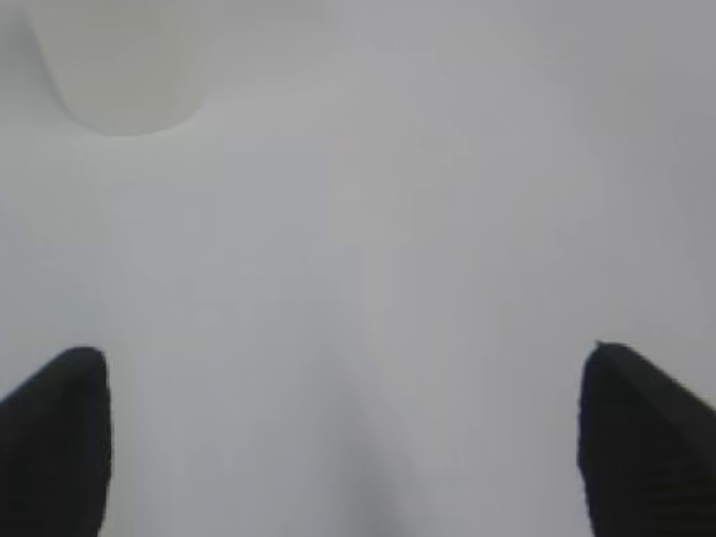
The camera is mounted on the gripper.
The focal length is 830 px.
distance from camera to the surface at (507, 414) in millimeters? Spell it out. two hundred nineteen millimetres
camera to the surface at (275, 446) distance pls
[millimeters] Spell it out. two hundred ten millimetres
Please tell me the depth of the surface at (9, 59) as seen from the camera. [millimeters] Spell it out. three hundred six millimetres
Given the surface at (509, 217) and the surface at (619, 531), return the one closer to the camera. the surface at (619, 531)
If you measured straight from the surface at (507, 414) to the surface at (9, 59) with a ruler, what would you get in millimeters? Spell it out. two hundred twenty-four millimetres
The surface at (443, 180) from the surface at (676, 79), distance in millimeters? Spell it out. one hundred eight millimetres
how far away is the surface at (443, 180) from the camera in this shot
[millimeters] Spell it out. two hundred seventy-four millimetres
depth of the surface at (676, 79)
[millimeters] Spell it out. three hundred thirteen millimetres
